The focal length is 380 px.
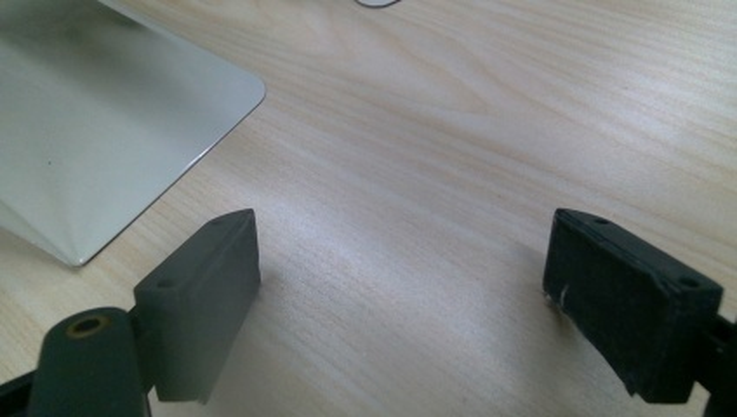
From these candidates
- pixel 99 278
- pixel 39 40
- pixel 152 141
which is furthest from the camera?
pixel 39 40

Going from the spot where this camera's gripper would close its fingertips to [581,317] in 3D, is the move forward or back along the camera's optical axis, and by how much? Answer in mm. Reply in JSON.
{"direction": "back", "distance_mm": 35}

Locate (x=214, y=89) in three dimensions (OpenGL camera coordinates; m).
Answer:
(-0.057, 0.044, -0.140)

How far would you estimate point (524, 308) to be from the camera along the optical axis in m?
0.100

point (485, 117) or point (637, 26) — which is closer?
point (485, 117)

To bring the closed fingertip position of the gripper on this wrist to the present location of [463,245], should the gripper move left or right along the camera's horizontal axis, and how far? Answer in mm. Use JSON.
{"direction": "right", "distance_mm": 19}

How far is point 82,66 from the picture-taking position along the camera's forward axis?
0.146 m

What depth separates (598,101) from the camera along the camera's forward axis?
0.445 feet

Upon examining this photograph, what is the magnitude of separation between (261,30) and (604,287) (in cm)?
15.2

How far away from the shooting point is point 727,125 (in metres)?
0.130

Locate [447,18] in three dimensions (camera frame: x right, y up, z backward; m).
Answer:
(0.034, 0.080, -0.159)

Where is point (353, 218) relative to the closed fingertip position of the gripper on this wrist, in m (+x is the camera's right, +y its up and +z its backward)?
(-0.013, 0.004, -0.002)

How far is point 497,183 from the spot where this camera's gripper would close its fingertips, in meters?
0.036

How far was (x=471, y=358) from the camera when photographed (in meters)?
0.095

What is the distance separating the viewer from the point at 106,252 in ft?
0.358

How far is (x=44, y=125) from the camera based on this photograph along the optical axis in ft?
0.432

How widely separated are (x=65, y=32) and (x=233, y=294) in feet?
0.513

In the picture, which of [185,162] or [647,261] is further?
[185,162]

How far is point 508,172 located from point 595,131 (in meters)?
0.037

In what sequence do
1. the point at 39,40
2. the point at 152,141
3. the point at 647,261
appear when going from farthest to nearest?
the point at 39,40 → the point at 152,141 → the point at 647,261

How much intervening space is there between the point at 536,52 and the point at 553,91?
0.068ft

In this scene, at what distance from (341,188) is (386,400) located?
0.061 m

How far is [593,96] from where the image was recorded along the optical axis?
0.137 metres

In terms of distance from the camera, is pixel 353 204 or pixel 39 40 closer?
pixel 353 204

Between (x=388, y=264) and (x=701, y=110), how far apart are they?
0.126 metres

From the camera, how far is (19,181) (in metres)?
0.121

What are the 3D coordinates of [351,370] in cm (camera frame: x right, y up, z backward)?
(-0.4, -4.0, -9.4)
